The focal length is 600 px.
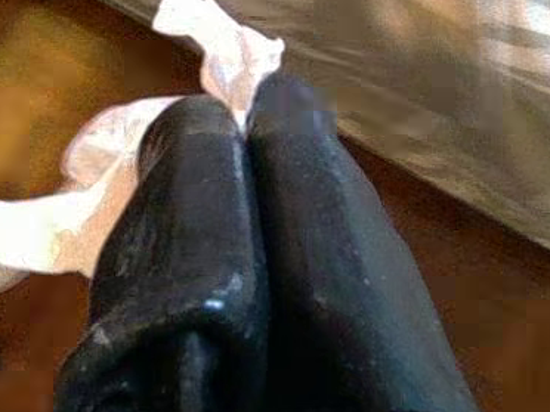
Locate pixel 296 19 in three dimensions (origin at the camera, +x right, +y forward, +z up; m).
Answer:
(0.011, 0.314, 0.099)

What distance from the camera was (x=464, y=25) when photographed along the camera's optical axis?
276 millimetres

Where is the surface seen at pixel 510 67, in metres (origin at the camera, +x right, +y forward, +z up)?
(0.111, 0.290, 0.066)

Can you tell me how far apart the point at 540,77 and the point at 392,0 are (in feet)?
0.269

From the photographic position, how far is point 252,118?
8.0 centimetres

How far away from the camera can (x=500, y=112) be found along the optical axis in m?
0.330

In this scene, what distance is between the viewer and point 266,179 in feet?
0.220

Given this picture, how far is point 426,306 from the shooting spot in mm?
64

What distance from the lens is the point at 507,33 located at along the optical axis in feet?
0.909

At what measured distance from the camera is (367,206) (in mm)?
67

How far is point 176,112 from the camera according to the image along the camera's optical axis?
7.4 cm

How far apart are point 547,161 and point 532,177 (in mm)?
31

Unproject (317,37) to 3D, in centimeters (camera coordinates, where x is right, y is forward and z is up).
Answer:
(2.3, 33.0, 9.4)

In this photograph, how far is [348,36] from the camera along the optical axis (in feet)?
1.012
